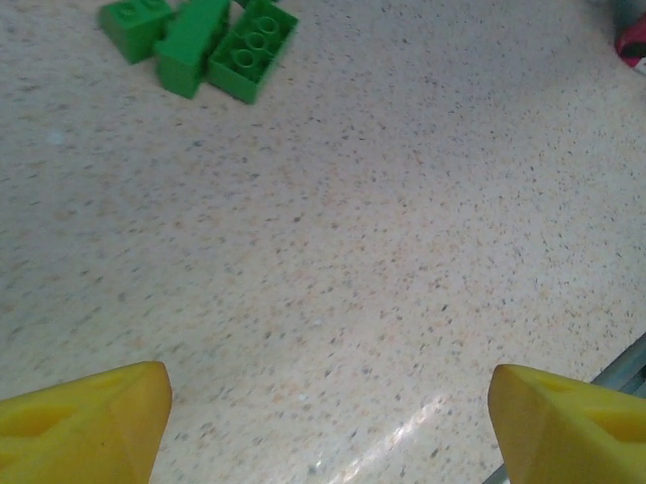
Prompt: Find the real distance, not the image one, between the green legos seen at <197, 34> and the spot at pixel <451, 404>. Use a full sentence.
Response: distance from the green legos seen at <197, 34> to the spot at pixel <451, 404> is roughly 261 mm

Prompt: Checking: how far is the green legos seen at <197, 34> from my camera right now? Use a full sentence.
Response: The z-distance from the camera to the green legos seen at <197, 34> is 218 mm.

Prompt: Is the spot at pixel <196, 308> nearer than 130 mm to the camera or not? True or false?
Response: false

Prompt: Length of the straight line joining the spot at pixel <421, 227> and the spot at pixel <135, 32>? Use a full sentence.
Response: A straight line from the spot at pixel <421, 227> to the spot at pixel <135, 32> would be 206 mm long.

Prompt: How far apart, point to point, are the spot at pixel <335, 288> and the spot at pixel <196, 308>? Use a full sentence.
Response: The distance separating the spot at pixel <335, 288> and the spot at pixel <196, 308> is roughly 79 mm.

